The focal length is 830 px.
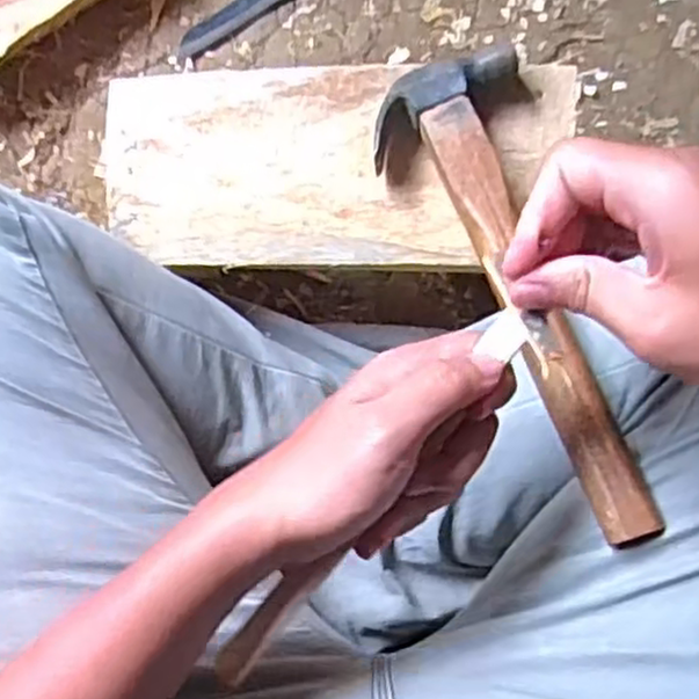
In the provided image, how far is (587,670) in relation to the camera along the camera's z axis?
0.390 metres

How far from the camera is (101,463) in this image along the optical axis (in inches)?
15.92

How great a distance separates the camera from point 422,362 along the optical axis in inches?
13.61

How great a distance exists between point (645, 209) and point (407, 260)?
8.61 inches

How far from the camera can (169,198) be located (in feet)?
1.647

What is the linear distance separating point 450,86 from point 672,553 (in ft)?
0.882

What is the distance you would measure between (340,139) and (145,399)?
0.192 metres

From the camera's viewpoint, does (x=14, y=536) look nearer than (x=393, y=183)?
Yes

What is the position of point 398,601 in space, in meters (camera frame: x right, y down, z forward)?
(0.030, 0.155, 0.503)

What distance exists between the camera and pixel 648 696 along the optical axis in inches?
15.19

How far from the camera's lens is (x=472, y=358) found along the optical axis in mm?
349

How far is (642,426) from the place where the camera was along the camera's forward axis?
1.416 feet

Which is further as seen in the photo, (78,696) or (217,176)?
(217,176)

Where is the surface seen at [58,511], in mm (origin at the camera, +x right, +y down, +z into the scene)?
(-141, 78, 385)

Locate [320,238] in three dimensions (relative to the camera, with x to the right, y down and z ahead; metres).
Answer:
(-0.018, -0.065, 0.503)

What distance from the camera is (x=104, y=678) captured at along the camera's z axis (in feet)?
0.995

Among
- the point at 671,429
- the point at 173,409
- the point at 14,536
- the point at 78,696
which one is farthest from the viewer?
the point at 173,409

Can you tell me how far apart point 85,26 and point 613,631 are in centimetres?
53.6

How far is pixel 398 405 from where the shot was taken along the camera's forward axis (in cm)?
32.3

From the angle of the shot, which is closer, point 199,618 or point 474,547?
point 199,618

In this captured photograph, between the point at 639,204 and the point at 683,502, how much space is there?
0.565ft

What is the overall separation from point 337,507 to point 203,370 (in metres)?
0.185

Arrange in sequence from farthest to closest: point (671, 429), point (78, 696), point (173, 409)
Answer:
point (173, 409)
point (671, 429)
point (78, 696)
